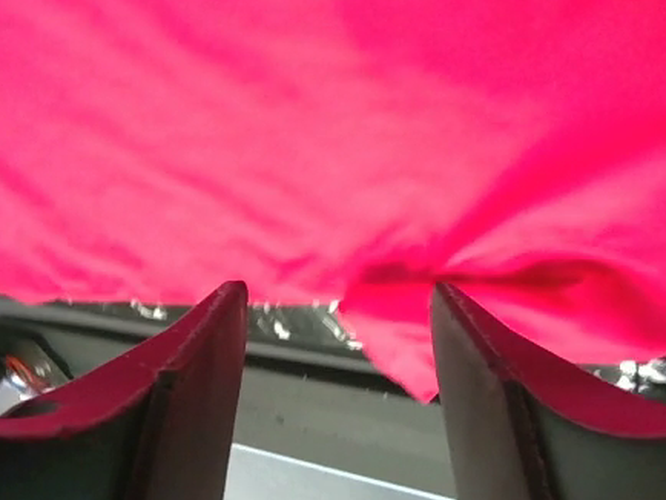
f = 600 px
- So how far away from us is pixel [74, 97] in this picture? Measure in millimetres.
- Somewhere near 288mm.
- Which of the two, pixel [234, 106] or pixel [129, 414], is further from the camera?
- It would be pixel [234, 106].
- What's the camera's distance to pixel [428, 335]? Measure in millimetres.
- I'd estimate 267mm.
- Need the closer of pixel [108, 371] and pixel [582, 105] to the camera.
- It looks like pixel [108, 371] is nearer.
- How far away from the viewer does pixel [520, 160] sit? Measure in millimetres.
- That's 215mm.
